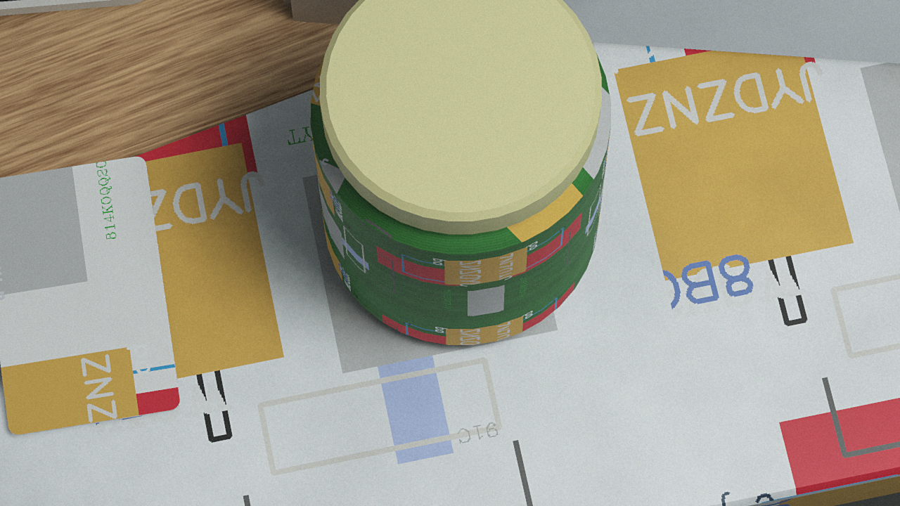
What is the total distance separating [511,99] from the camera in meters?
0.850

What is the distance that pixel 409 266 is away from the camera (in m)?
0.875

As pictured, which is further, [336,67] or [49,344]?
[49,344]

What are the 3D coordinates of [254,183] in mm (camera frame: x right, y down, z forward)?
(-63, -22, 964)

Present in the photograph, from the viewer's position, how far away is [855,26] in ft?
3.114

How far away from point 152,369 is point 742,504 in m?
0.189

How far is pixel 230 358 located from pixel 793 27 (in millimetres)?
207

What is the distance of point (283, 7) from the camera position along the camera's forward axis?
3.222 ft

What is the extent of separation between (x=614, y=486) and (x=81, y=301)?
0.584 feet

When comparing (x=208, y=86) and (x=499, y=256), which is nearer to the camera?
(x=499, y=256)

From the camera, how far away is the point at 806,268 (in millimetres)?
953

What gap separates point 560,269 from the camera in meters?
0.906

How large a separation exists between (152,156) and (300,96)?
2.04 inches

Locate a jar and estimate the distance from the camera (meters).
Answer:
(460,161), 0.844 meters

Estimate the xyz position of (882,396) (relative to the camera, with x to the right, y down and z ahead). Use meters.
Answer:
(0.136, 0.045, 0.939)

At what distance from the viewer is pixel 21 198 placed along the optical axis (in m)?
0.960

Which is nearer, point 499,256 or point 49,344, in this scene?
point 499,256

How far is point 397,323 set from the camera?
36.76 inches
